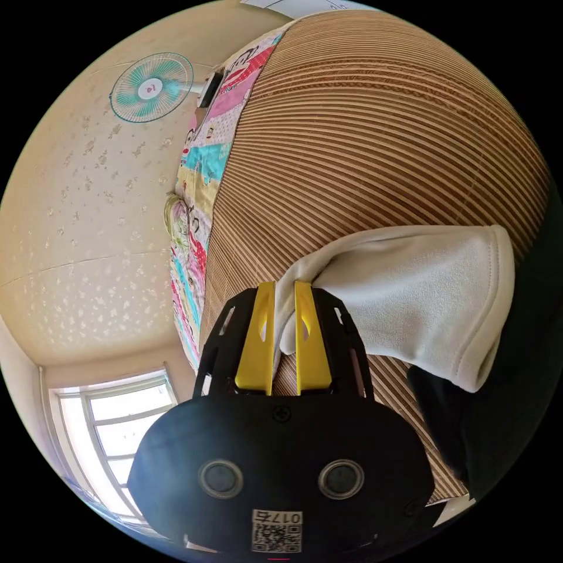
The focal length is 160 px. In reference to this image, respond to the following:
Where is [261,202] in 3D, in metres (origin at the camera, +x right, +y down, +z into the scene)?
(-0.036, -0.141, 0.247)

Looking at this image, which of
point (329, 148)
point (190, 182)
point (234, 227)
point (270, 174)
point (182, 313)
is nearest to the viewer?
point (329, 148)

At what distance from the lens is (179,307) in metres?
1.25

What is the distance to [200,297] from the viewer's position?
661mm

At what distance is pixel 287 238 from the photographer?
8.58 inches

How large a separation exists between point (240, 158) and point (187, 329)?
1144 mm

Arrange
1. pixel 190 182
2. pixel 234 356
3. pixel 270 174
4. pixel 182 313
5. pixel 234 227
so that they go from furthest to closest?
1. pixel 182 313
2. pixel 190 182
3. pixel 234 227
4. pixel 270 174
5. pixel 234 356

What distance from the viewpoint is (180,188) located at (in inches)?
28.97

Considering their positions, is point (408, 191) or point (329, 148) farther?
point (329, 148)

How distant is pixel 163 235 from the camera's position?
1.02 meters

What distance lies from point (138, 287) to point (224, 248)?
1390 mm

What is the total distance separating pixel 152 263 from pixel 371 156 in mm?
1535

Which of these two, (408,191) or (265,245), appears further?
(265,245)

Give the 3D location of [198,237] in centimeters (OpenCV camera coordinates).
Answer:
(-31.1, -18.7, 53.9)

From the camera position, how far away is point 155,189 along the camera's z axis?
75.9 cm

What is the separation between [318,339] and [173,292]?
5.496 ft

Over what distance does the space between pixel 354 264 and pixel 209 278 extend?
45.4 centimetres

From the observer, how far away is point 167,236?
1039mm

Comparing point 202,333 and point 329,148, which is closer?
point 329,148

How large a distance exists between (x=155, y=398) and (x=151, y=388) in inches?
5.68

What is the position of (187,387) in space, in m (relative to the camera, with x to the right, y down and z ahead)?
(-1.173, 1.221, 1.600)

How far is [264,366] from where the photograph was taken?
6.6cm

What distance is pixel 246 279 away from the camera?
0.32 m
